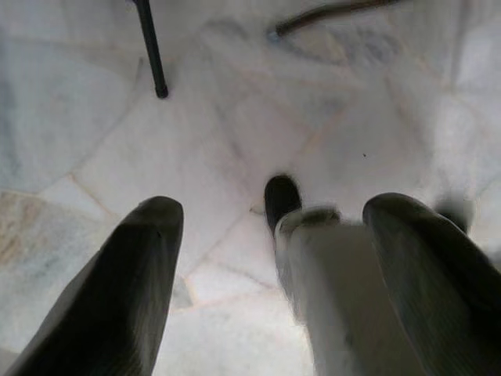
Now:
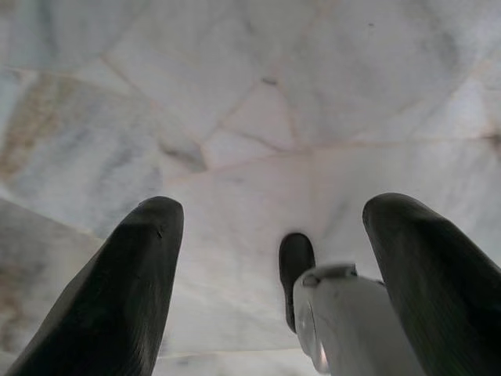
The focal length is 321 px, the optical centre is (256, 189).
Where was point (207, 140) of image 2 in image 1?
[192, 273]
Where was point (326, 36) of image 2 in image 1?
[317, 164]
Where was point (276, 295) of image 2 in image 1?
out of view
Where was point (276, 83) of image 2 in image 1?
[265, 214]
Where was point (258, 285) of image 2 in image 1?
out of view
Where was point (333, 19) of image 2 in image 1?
[324, 146]
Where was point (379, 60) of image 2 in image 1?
[372, 192]
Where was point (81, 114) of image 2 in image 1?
[50, 240]
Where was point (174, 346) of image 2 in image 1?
out of view
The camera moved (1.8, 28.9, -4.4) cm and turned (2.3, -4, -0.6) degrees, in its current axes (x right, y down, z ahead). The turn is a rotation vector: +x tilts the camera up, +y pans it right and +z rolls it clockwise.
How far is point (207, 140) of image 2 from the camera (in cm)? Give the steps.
Match in image 1: (192, 273)
Lens distortion: small
With the camera's turn undone = (192, 273) rotated by (-2.3, 4, 0.6) degrees = (213, 285)
Shift in y = 285 - 140 = 145 px
Pixels from centre = 285 - 189 = 96 px
Depth = (focal length * move down - pixels from centre * move ahead) / shift = (321 * 28.9 - 96 * (-4.4)) / 145 = (9276.9 - (-422.4)) / 145 = 9699.3 / 145 = 66.9 cm
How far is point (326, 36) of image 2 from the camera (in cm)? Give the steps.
Match in image 1: (317, 164)
Lens distortion: small
With the camera's turn undone = (317, 164) rotated by (-2.3, 4, 0.6) degrees = (341, 177)
Shift in y = 177 - 36 = 141 px
Pixels from centre = 177 - 189 = -12 px
Depth = (focal length * move down - pixels from centre * move ahead) / shift = (321 * 28.9 - (-12) * (-4.4)) / 141 = (9276.9 - 52.8) / 141 = 9224.1 / 141 = 65.4 cm
